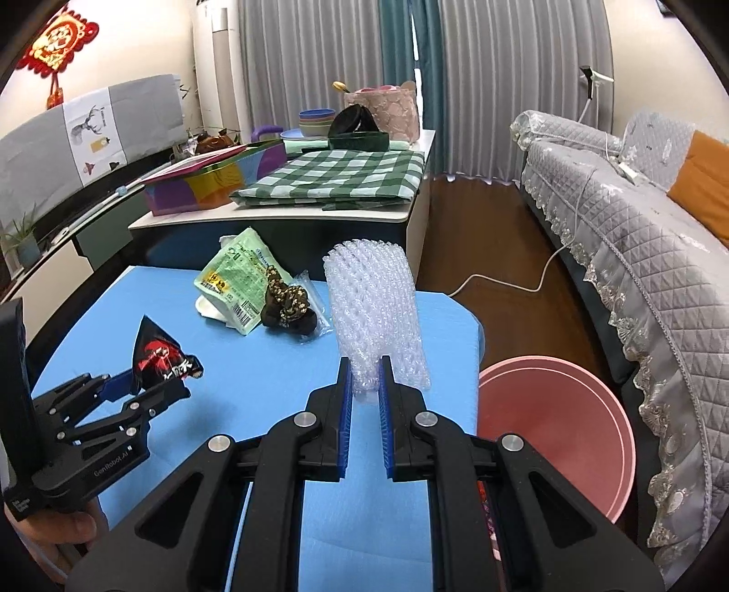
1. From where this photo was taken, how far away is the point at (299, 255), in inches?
14.3
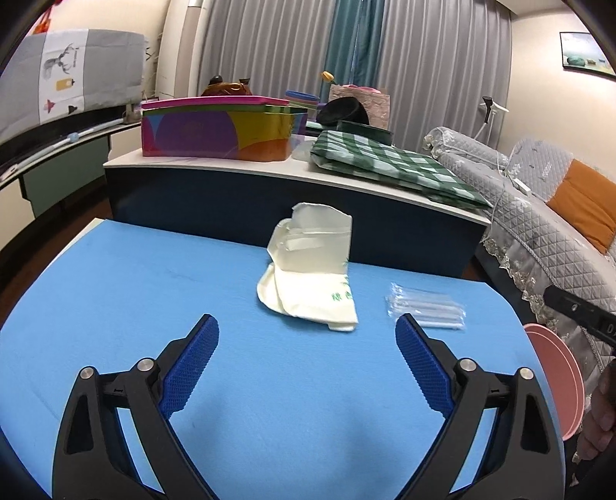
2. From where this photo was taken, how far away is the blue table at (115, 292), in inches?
7.6
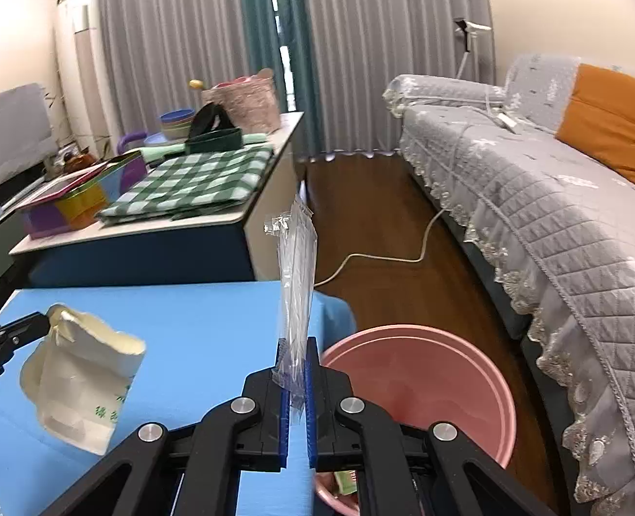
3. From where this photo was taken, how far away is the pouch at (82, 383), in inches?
6.5
